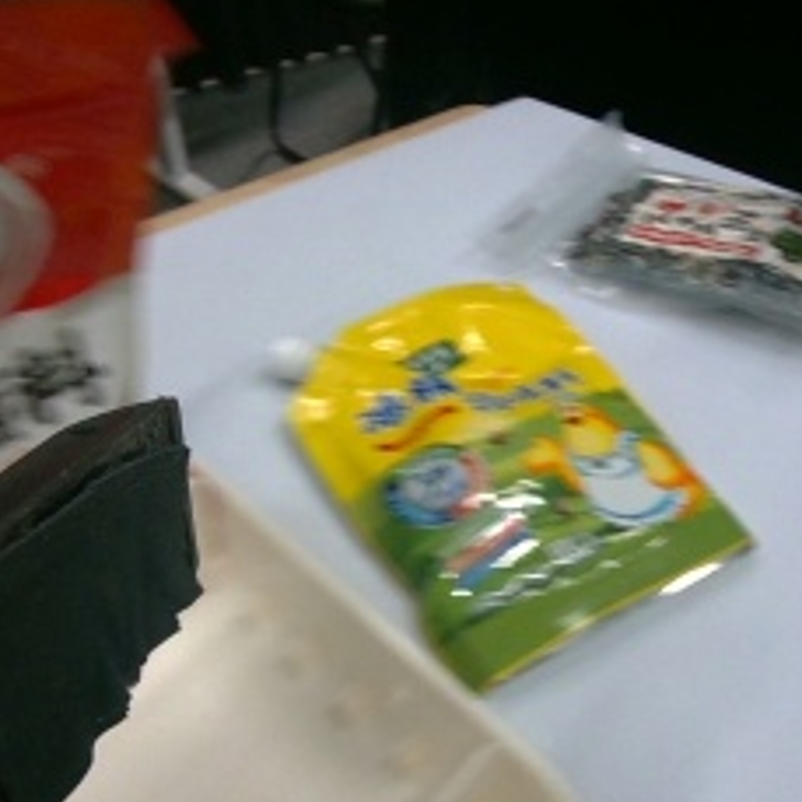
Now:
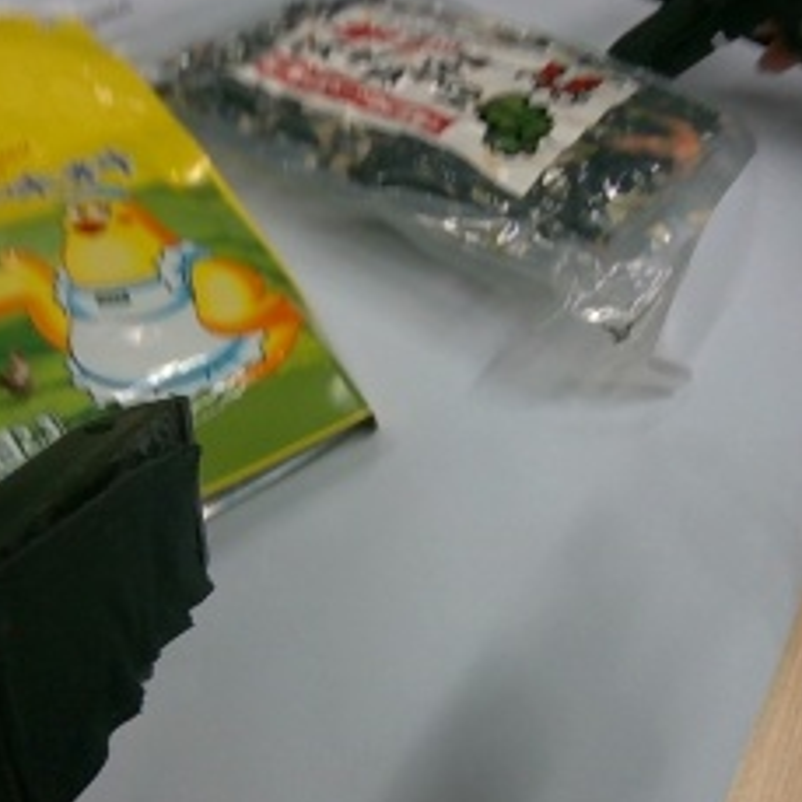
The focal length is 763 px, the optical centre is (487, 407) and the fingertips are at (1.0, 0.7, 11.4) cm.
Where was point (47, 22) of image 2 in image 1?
[505, 287]
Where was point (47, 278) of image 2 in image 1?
[561, 451]
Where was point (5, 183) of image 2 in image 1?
[514, 392]
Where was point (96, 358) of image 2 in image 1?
[601, 499]
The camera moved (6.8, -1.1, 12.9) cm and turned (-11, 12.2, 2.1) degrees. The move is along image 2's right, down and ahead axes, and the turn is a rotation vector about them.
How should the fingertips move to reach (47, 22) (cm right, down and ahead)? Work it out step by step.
Same point in image 1: (505, 287)
Lens distortion: small
Corrected for the turn = (505, 287) rotated by (11, -12.2, -2.1) degrees = (329, 128)
Shift in x = 329 − 47 = 282 px
Pixels from centre = 329 − 487 = -158 px
Depth = (focal length × move right − pixels from centre × move ahead) / shift = (763 × 6.8 − (-158) × 12.9) / 282 = (5188.4 − (-2038.2)) / 282 = 7226.6 / 282 = 25.6 cm
Right of the camera ≈ -14.9 cm
Down from the camera ≈ -13.1 cm
Offset = (right, down, depth) − fingertips = (-14.9, -13.1, 25.6) − (1.0, 0.7, 11.4) = (-15.9, -13.8, 14.2) cm
Between the fingers? no
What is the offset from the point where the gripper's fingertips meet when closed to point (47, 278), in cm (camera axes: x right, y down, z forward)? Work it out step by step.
Same point in image 1: (561, 451)
Lens distortion: small
Corrected for the turn = (561, 451) rotated by (11, -12.2, -2.1) degrees = (396, 303)
Shift in x = 396 − 47 = 349 px
Pixels from centre = 396 − 487 = -91 px
Depth = (focal length × move right − pixels from centre × move ahead) / shift = (763 × 6.8 − (-91) × 12.9) / 349 = (5188.4 − (-1173.9)) / 349 = 6362.3 / 349 = 18.2 cm
Right of the camera = (x − centre x) × depth / focal length = (47 − 487) × 18.2 / 763 = -10.5 cm
Down from the camera = (y − centre y) × depth / focal length = (278 − 407) × 18.2 / 763 = -3.1 cm
Offset = (right, down, depth) − fingertips = (-10.5, -3.1, 18.2) − (1.0, 0.7, 11.4) = (-11.5, -3.8, 6.8) cm
Between the fingers? no
